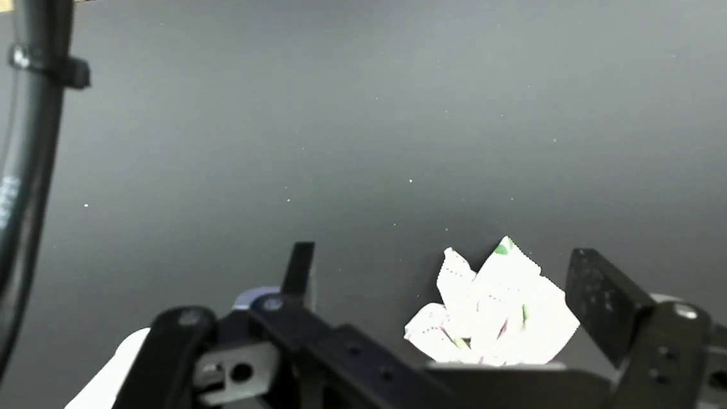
depth reading for the spot at pixel (146,207) = 46 cm
shallower of the spot at pixel (183,237) and the spot at pixel (668,332) = the spot at pixel (668,332)
the spot at pixel (288,7) camera depth = 45 cm
the spot at pixel (473,265) distance to camera = 47 cm
the spot at pixel (457,124) z-depth = 46 cm
camera depth of the spot at pixel (78,107) = 45 cm
real distance the spot at pixel (288,7) to the spot at pixel (146,207) = 24 cm
